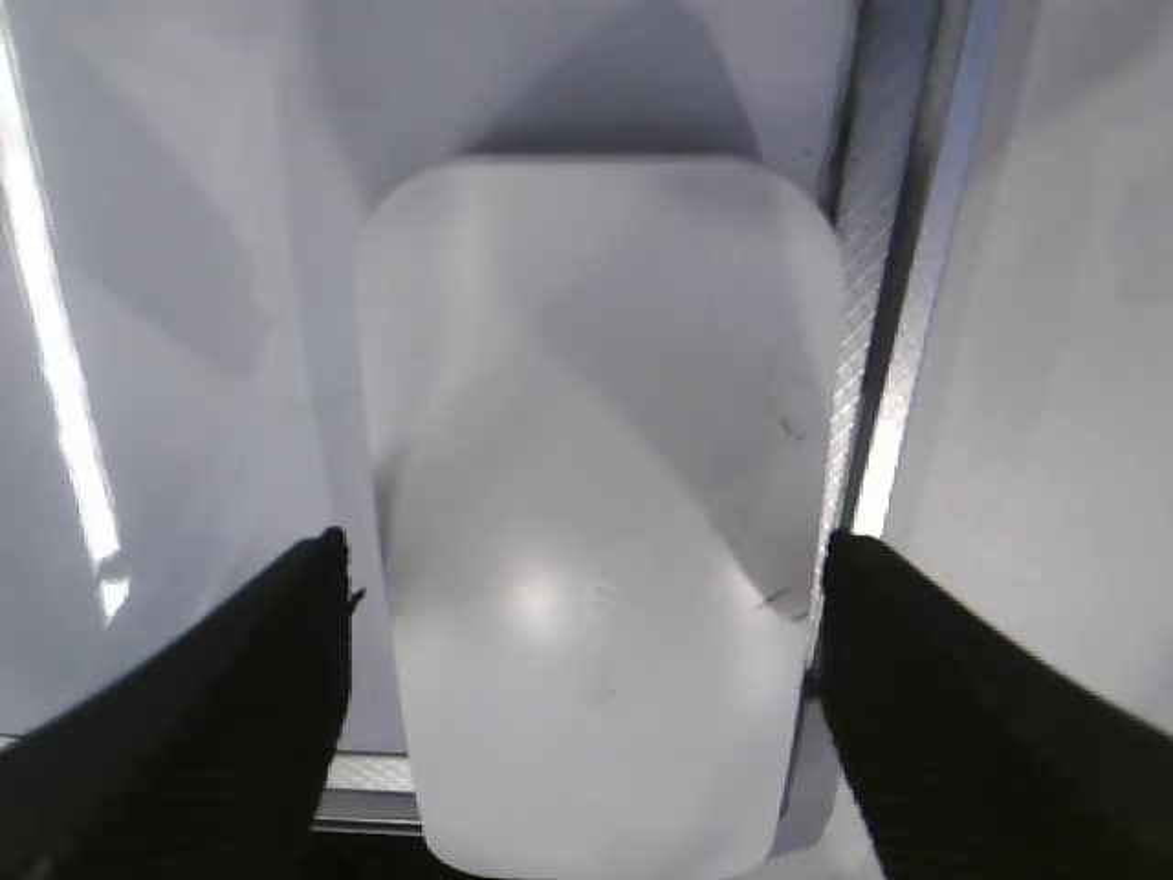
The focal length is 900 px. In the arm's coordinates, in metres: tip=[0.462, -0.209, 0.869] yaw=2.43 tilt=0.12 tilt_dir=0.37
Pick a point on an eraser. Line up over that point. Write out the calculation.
Eraser: pixel (596, 461)
Where the gripper would land: (583, 564)
Offset right in the image ≈ 0.001 m
Offset up in the image ≈ 0.016 m
Image right, in the arm's axes = (cos(yaw), sin(yaw)) = (cos(2.43), sin(2.43)) = (-0.757, 0.653)
Image up, in the arm's axes = (-sin(yaw), cos(yaw)) = (-0.653, -0.757)
Move = offset right × image right + offset up × image up = 0.001 × (-0.757, 0.653) + 0.016 × (-0.653, -0.757) = (-0.011, -0.011) m
Target = tip + move = (0.462, -0.209) + (-0.011, -0.011) = (0.451, -0.220) m
Length of the move = √((-0.011)² + (-0.011)²) = 0.016 m
Lined up already (within 0.02 m)? 0.016 < 0.02, so yes
